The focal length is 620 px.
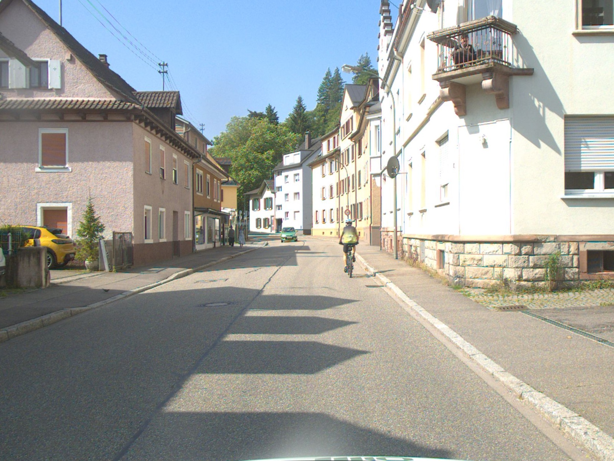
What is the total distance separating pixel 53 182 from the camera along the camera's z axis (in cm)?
2355

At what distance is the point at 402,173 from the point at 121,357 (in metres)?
18.9

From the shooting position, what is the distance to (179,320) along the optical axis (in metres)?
10.7

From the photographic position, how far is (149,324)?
1061 cm

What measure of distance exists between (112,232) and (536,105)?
53.0 feet

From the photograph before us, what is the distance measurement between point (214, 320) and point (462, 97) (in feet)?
25.9

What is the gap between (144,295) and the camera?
16.0 m

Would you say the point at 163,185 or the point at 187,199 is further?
the point at 187,199

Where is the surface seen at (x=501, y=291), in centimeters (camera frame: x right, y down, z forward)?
(434, 129, 1369)

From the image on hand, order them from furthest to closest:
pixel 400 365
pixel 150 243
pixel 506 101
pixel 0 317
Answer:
pixel 150 243 → pixel 506 101 → pixel 0 317 → pixel 400 365

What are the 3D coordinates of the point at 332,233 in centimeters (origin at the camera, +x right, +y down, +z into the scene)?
(310, 35, 7641)

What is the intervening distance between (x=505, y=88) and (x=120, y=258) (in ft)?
47.7

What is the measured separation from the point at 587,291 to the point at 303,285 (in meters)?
6.99

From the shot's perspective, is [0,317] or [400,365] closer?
[400,365]

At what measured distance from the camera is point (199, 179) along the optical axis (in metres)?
38.4

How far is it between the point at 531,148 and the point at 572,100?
1.39 meters

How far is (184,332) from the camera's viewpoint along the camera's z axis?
371 inches

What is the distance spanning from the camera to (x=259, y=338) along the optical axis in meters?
8.70

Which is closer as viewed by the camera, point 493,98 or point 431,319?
point 431,319

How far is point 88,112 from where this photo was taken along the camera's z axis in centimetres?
2318

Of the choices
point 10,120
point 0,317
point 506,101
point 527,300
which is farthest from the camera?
point 10,120

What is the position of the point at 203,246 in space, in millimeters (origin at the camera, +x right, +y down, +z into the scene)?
(-6520, 981, 39301)

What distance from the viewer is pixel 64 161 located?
23584 mm
